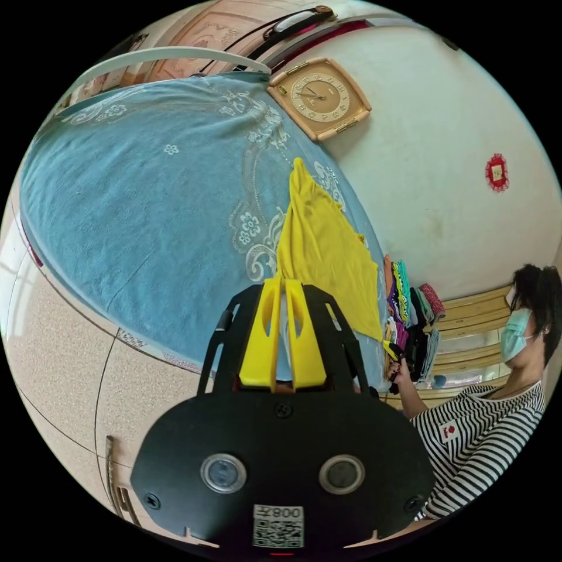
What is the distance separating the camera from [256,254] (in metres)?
0.318

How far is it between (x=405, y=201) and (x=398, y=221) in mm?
216

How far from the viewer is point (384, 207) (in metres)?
1.125

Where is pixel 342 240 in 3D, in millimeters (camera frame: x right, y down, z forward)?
(251, -186, 645)

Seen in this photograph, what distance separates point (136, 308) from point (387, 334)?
1.401 m

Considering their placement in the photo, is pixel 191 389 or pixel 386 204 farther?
pixel 386 204

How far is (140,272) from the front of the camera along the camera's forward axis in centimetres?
16.4

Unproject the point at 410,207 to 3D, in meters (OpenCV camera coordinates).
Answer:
(1.069, -0.647, 1.026)

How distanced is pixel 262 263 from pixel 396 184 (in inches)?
51.36

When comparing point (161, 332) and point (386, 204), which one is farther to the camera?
point (386, 204)

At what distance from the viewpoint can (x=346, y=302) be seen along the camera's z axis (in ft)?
1.917

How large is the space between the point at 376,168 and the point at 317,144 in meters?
0.482

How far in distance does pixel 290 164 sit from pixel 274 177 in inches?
6.13

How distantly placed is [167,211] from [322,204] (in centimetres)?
54.3

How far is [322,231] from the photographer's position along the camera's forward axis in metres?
0.525

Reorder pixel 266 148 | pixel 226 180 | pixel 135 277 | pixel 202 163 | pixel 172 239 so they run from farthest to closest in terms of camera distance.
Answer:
pixel 266 148 → pixel 226 180 → pixel 202 163 → pixel 172 239 → pixel 135 277

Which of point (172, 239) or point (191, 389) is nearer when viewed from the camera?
point (172, 239)

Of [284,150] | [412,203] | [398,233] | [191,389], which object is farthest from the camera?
[398,233]

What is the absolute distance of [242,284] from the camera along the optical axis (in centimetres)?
28.1

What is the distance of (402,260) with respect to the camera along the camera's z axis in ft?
4.973

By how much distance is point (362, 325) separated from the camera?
2.216ft

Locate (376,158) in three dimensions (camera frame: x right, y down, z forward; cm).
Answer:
(65.9, -88.6, 83.4)

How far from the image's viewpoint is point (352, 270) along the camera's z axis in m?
0.688
